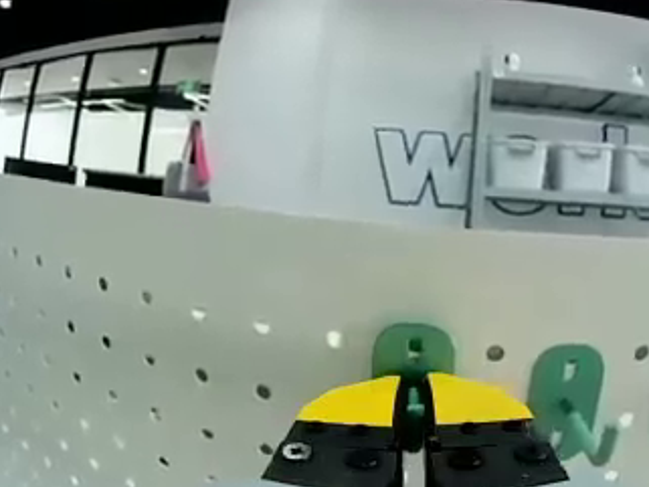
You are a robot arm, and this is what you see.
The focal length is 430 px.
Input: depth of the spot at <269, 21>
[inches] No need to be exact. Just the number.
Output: 95
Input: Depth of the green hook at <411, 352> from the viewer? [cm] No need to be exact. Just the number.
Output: 13
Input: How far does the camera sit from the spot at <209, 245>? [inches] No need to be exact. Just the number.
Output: 6
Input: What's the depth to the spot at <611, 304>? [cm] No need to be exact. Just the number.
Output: 11
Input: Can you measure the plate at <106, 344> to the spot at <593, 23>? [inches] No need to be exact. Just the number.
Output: 117
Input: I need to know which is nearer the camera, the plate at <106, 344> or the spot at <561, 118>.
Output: plate at <106, 344>
